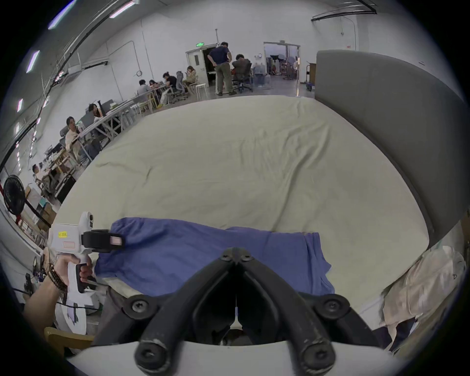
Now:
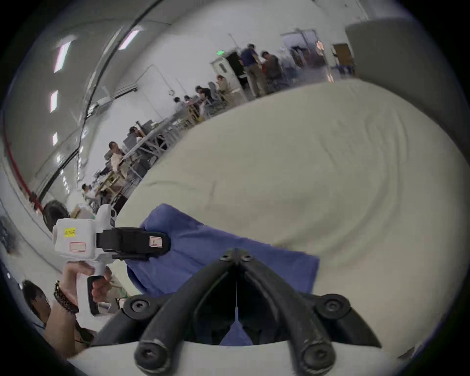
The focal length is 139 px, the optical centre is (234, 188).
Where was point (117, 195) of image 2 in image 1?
[66, 176]
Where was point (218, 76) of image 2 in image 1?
[189, 67]
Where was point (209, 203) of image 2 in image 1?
[145, 183]
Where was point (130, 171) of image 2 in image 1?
[81, 151]
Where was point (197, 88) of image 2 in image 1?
[165, 74]
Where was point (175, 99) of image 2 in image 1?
[141, 81]
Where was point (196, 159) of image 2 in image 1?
[143, 147]
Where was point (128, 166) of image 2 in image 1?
[80, 145]
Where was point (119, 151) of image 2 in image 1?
[75, 128]
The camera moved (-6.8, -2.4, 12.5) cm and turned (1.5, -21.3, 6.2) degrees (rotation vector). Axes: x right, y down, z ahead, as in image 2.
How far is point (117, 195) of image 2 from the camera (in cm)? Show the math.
Match in image 1: (66, 176)
Lens distortion: too large to triangulate
Depth by eye ≈ 153.0 cm
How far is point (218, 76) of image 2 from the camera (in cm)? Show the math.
Match in image 1: (189, 67)
Lens distortion: too large to triangulate
Depth by eye ≈ 443.8 cm
